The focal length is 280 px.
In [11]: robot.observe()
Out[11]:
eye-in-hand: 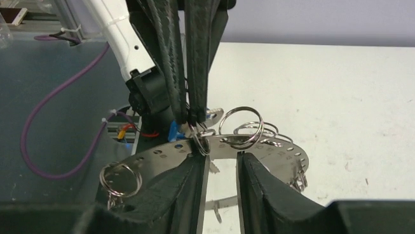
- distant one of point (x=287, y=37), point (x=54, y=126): point (x=287, y=37)
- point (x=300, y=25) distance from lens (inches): 27.6
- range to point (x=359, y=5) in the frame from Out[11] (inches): 25.4
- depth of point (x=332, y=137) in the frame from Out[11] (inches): 21.4
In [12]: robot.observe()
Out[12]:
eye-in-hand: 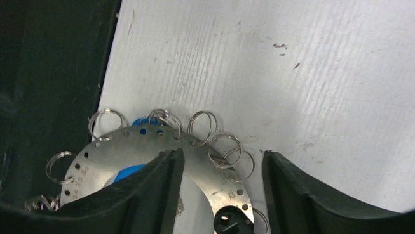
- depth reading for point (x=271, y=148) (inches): 7.1
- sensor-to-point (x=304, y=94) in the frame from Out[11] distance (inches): 24.3
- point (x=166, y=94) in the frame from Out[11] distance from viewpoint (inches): 18.1
